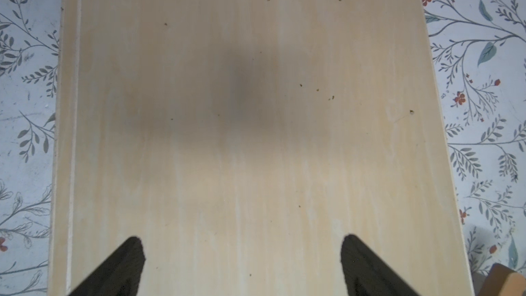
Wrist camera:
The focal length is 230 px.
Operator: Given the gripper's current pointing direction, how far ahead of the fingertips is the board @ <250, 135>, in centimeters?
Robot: 8 cm.
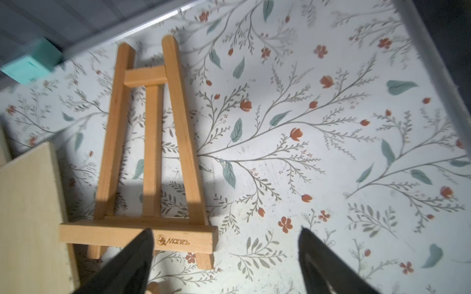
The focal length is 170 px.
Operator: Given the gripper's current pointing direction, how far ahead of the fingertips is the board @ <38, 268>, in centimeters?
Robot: 6 cm.
